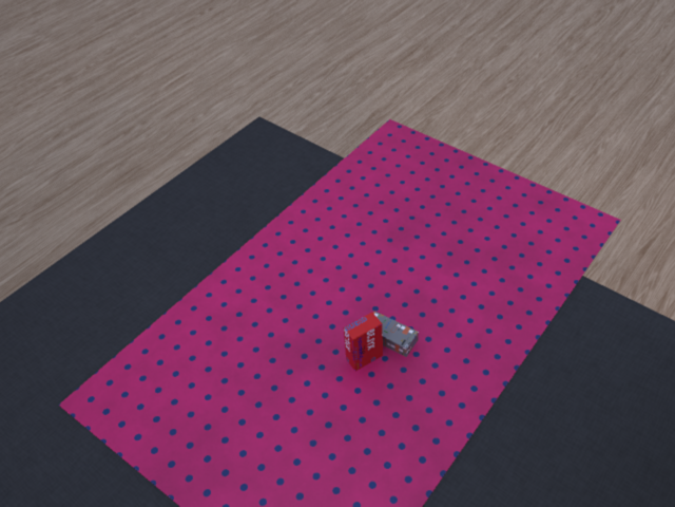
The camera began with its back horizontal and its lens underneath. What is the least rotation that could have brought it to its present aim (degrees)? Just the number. 42
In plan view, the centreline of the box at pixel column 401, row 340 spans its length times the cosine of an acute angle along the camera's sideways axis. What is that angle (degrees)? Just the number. 33
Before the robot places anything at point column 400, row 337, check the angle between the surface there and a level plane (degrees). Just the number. 1
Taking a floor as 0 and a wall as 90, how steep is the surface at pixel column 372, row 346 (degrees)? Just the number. 90
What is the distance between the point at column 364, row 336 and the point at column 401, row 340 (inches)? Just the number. 3
